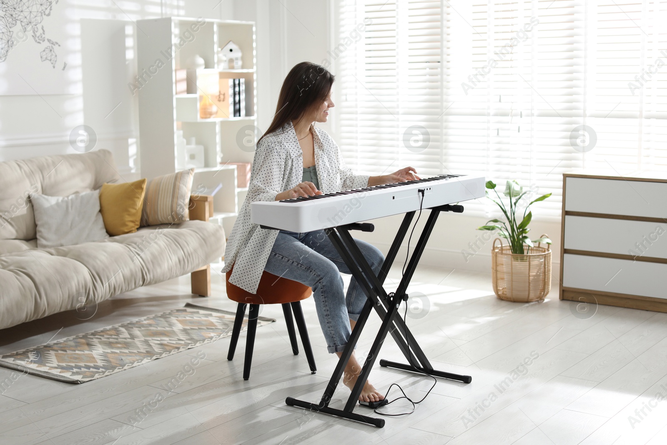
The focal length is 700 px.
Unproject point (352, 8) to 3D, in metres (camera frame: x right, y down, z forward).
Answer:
(0.14, -1.58, 5.17)

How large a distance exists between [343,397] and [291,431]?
0.34 m

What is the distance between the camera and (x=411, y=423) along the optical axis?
7.74ft

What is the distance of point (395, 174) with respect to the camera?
275cm

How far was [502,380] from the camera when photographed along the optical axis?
2738 mm

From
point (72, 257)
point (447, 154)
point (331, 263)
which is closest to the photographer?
point (331, 263)

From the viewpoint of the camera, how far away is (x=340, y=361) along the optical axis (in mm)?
2447

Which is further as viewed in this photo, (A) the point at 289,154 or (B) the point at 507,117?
(B) the point at 507,117

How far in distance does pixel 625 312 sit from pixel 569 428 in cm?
163

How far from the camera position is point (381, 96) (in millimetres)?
5133

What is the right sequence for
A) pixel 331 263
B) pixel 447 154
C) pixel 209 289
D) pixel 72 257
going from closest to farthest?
pixel 331 263
pixel 72 257
pixel 209 289
pixel 447 154

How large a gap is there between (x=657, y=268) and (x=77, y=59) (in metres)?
3.58

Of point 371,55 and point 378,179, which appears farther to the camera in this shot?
point 371,55

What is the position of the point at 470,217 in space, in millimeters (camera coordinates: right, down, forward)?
(935, -37, 4797)

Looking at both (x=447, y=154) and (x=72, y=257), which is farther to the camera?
(x=447, y=154)

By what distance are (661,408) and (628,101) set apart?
7.32 feet

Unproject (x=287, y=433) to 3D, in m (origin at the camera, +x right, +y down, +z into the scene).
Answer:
(-0.15, 0.69, 2.29)

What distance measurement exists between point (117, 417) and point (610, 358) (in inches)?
79.3

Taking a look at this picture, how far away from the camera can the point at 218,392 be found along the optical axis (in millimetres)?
2670

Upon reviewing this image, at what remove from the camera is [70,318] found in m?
3.68

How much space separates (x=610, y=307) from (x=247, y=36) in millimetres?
3060

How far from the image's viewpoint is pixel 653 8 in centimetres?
400

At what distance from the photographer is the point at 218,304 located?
3957 millimetres
